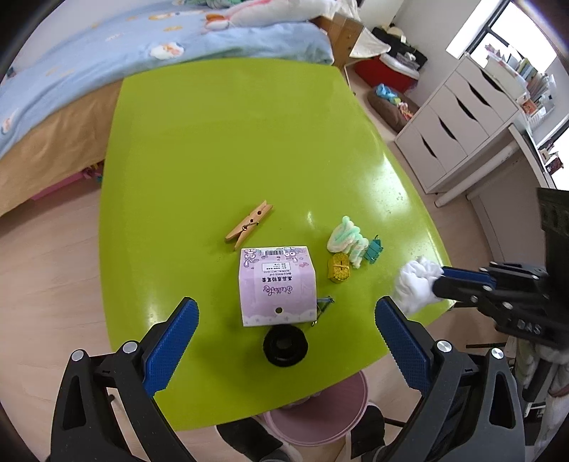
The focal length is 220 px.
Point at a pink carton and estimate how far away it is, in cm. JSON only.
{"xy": [277, 278], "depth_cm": 17.7}
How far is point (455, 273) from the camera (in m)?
0.150
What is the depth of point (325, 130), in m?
0.307
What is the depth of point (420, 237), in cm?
27.9
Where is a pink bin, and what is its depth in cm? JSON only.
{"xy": [324, 417], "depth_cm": 37.5}
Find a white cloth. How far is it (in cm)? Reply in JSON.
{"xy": [411, 294], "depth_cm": 13.8}
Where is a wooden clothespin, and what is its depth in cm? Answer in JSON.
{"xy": [251, 220], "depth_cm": 20.9}
